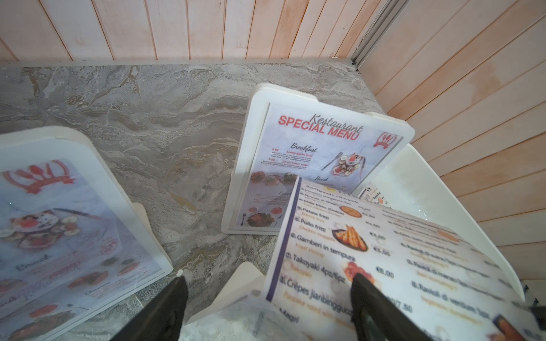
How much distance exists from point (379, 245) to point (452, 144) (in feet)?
1.863

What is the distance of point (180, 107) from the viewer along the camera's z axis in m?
0.355

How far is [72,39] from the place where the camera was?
0.318m

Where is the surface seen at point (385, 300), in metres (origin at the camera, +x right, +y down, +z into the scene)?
(0.045, 0.045, 0.073)

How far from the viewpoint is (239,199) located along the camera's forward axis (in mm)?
233

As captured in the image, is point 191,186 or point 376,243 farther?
point 191,186

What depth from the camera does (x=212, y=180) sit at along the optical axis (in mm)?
320

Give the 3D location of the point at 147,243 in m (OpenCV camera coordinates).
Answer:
(-0.111, 0.060, 0.176)

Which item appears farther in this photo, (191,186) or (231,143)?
(231,143)

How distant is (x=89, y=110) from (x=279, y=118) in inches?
13.00

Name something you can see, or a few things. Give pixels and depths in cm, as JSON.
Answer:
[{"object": "Dim Sum Inn menu", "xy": [384, 251], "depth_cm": 13.1}]

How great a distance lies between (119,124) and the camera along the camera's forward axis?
309mm

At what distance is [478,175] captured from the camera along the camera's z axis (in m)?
0.481

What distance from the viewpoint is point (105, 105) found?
314 millimetres

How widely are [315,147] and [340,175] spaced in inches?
2.27

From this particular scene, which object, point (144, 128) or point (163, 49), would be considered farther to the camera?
point (163, 49)

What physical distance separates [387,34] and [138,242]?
750 millimetres

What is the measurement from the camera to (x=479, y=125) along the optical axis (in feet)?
1.504
